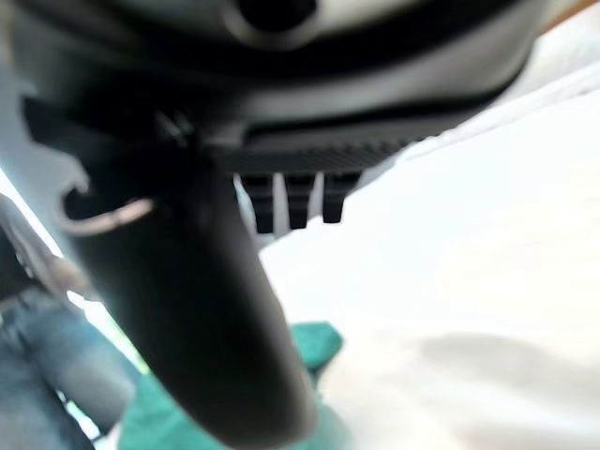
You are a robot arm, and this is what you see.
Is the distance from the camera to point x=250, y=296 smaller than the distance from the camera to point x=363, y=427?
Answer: yes
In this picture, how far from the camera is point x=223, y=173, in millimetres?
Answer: approx. 60 millimeters
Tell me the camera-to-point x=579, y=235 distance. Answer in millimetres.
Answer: approx. 233 millimeters
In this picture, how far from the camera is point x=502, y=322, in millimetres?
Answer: approx. 201 millimeters
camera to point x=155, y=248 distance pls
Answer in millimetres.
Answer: approx. 49 millimeters
